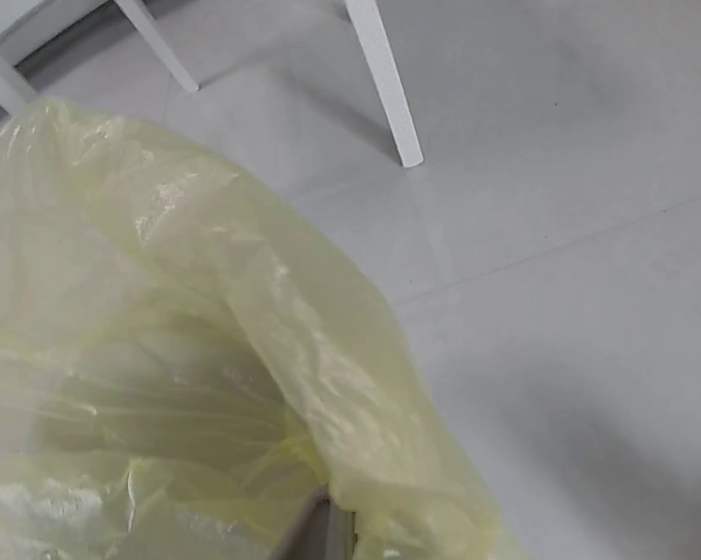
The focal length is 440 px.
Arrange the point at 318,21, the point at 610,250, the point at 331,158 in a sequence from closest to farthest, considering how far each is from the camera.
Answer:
the point at 610,250 → the point at 331,158 → the point at 318,21

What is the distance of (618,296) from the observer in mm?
376

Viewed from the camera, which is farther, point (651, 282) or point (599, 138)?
point (599, 138)

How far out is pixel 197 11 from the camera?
96.4 centimetres

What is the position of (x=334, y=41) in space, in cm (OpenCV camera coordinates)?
(-2.7, -40.7, 69.8)

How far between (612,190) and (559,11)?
0.35 meters

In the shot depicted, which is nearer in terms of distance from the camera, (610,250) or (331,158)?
(610,250)

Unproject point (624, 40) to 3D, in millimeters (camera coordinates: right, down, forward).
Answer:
(382, -328, 504)

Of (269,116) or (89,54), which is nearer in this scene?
(269,116)

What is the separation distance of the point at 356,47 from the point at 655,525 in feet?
2.40

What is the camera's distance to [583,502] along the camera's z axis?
0.32 metres

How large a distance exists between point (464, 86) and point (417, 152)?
14.3 cm

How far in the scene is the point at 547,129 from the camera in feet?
1.58

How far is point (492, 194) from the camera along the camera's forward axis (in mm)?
468

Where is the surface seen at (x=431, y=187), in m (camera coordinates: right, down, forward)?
(0.094, -0.106, 0.499)

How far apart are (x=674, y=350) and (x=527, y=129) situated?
29.8 centimetres

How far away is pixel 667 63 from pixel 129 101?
984mm

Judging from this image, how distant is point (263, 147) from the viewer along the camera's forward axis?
0.62m

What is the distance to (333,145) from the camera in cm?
58.0

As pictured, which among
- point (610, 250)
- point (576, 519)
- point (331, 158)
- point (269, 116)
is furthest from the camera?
point (269, 116)

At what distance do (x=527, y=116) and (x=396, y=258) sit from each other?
24.5 cm

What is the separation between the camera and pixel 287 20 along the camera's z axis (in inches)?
31.07

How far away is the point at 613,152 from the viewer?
0.44 meters
